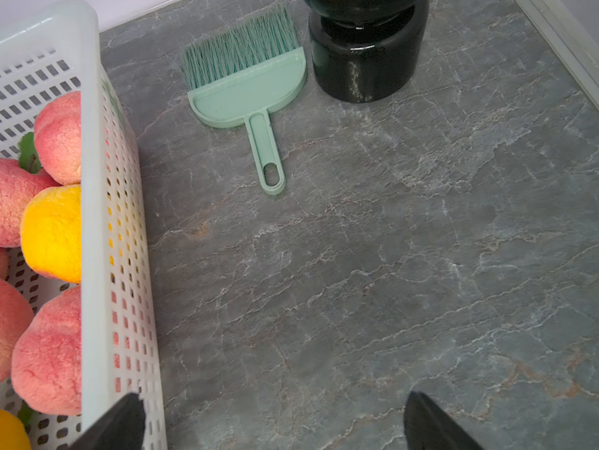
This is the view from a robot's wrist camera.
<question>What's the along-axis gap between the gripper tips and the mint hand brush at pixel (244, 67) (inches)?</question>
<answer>11.1 inches</answer>
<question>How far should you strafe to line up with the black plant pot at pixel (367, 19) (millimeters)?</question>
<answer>60 millimeters to the right</answer>
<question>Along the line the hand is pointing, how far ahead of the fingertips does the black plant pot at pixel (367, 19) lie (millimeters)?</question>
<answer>174 millimeters</answer>
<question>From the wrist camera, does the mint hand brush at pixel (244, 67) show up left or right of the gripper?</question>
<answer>left</answer>
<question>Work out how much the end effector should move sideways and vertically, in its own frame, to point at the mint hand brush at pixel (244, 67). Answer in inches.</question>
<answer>1.2 inches to the left; 3.8 inches up</answer>
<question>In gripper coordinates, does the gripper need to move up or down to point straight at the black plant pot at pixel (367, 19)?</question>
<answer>up</answer>
